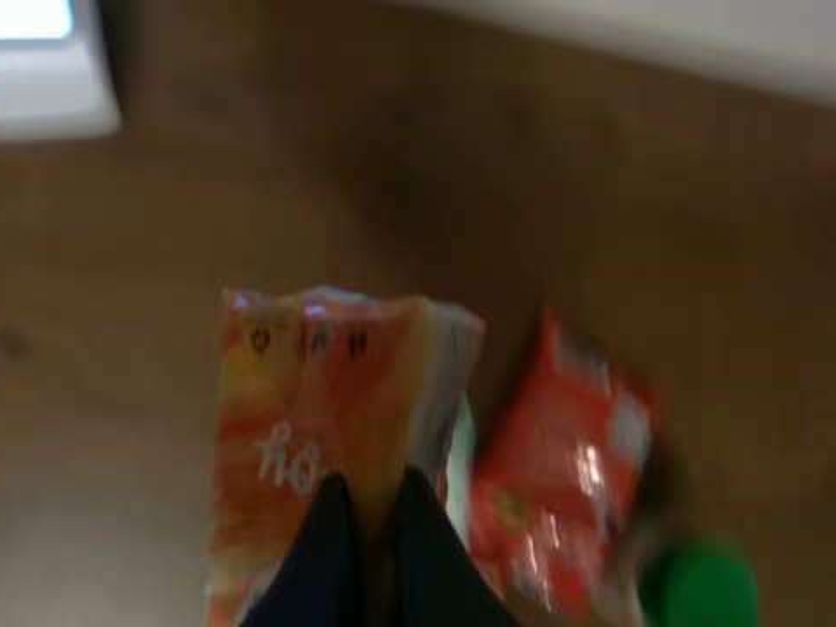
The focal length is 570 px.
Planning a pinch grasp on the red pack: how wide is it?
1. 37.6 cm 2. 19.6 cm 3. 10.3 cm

3.

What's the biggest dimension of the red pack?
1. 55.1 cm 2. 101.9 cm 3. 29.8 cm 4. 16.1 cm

4.

